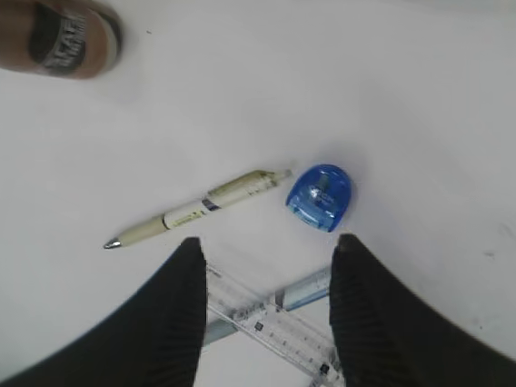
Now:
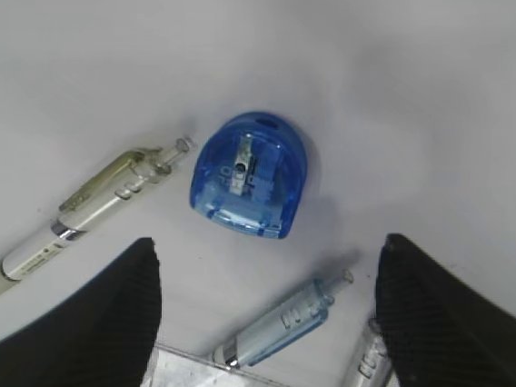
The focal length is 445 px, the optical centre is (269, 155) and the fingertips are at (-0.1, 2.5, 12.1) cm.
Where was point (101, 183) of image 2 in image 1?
[236, 184]
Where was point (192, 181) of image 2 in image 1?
[290, 191]
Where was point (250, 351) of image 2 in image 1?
[291, 300]
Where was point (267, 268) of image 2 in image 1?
[314, 252]
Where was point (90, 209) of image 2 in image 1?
[228, 196]
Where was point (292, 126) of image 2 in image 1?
[347, 175]
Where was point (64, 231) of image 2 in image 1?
[209, 204]
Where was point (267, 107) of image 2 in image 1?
[336, 164]
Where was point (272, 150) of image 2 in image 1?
[337, 183]
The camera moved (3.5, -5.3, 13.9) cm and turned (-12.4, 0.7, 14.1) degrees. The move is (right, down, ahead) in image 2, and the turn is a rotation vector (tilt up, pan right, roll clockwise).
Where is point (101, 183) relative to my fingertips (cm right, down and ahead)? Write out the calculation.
Same point in image 1: (236, 184)
Lens distortion: small
With the camera's turn undone = (236, 184) rotated by (12.4, -0.7, -14.1) degrees = (227, 96)
Shift in x = 227 - 101 = 126 px
Pixels from centre = 227 - 269 = -42 px
Depth = (focal length * move right - pixels from centre * move ahead) / shift = (445 * 3.5 - (-42) * 13.9) / 126 = (1557.5 - (-583.8)) / 126 = 2141.3 / 126 = 17.0 cm
Right of the camera = (x - centre x) * depth / focal length = (101 - 269) * 17.0 / 445 = -6.4 cm
Down from the camera = (y - centre y) * depth / focal length = (183 - 155) * 17.0 / 445 = 1.1 cm
Offset = (right, down, depth) - fingertips = (-6.4, 1.1, 17.0) - (-0.1, 2.5, 12.1) = (-6.3, -1.4, 4.9) cm
Would the fingertips close on that exact spot? no
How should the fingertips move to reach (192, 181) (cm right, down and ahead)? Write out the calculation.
Same point in image 1: (290, 191)
Lens distortion: small
With the camera's turn undone = (290, 191) rotated by (12.4, -0.7, -14.1) degrees = (281, 90)
Shift in y = 90 - 181 = -91 px
Pixels from centre = 90 - 155 = -65 px
Depth = (focal length * move down - pixels from centre * move ahead) / shift = (445 * (-5.3) - (-65) * 13.9) / (-91) = (-2358.5 - (-903.5)) / (-91) = -1455 / (-91) = 16.0 cm
Right of the camera = (x - centre x) * depth / focal length = (192 - 269) * 16.0 / 445 = -2.8 cm
Down from the camera = (y - centre y) * depth / focal length = (181 - 155) * 16.0 / 445 = 0.9 cm
Offset = (right, down, depth) - fingertips = (-2.8, 0.9, 16.0) - (-0.1, 2.5, 12.1) = (-2.7, -1.6, 3.9) cm
Would the fingertips close on that exact spot? no
